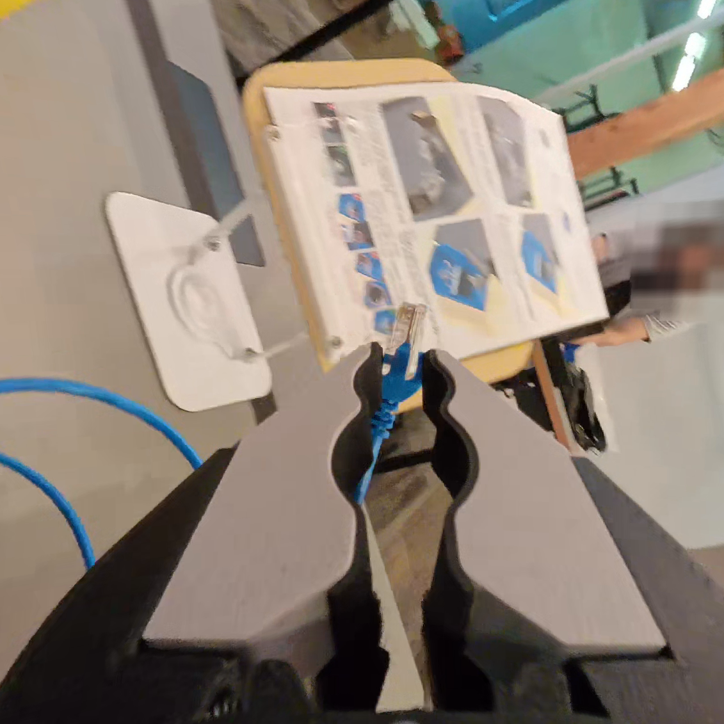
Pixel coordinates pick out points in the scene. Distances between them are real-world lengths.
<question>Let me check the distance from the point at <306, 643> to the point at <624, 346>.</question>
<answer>4.708 meters.</answer>
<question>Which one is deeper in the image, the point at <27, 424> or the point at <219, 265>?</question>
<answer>The point at <219, 265>.</answer>
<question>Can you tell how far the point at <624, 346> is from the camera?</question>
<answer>4.199 meters.</answer>
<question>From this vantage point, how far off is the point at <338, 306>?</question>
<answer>0.481 meters.</answer>
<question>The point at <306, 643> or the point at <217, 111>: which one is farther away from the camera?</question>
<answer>The point at <217, 111>.</answer>
